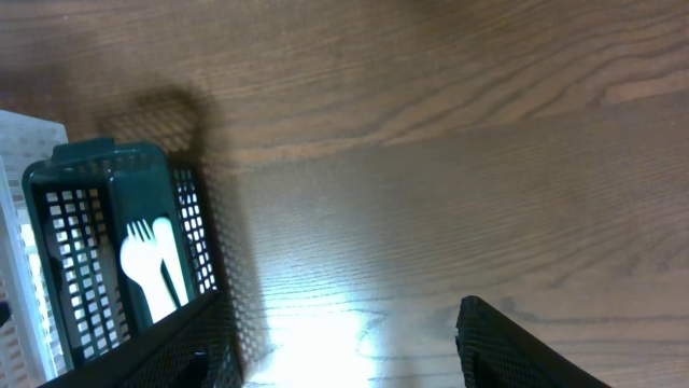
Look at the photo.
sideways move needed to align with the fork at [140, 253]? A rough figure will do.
Left 0.22 meters.
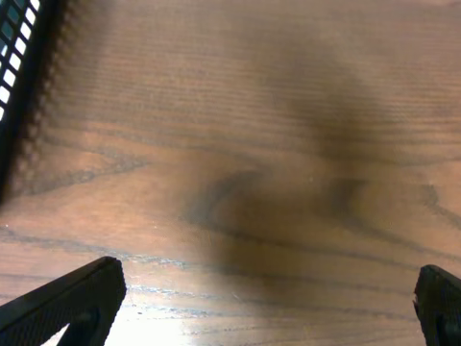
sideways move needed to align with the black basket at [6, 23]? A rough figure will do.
Left 0.17 meters.
